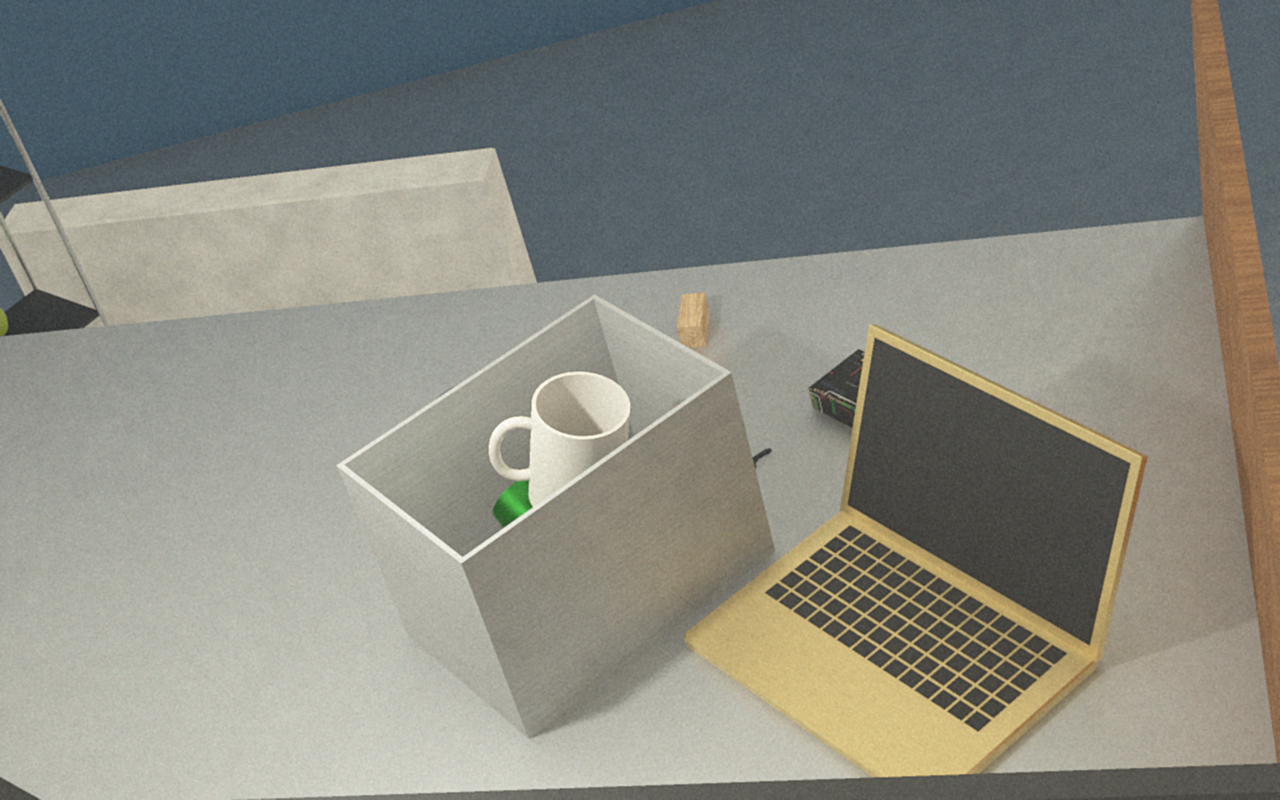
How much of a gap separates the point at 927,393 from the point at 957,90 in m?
2.187

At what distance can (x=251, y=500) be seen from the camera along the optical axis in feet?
6.952

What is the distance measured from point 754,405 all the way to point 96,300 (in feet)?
4.245

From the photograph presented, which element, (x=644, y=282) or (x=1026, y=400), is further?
(x=644, y=282)

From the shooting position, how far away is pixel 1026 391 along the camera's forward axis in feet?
6.489

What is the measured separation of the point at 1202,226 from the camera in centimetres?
212.1

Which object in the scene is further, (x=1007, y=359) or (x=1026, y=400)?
(x=1007, y=359)

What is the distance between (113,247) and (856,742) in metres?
1.837

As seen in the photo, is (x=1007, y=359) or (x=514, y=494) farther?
(x=1007, y=359)

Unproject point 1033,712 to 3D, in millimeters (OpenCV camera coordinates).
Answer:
(326, 259, 1647)

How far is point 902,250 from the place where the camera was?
7.241 feet

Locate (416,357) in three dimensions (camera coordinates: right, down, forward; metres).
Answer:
(-0.254, -0.048, 2.255)

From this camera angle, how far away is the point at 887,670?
1716 mm

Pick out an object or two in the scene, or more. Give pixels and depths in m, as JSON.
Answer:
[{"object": "laptop", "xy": [939, 573], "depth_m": 1.794}, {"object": "block", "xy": [693, 320], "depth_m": 2.142}]

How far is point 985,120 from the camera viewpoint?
3741 mm

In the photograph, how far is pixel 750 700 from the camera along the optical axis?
1.742m

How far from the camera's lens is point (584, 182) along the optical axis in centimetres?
388.7

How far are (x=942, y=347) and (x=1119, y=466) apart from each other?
462 millimetres
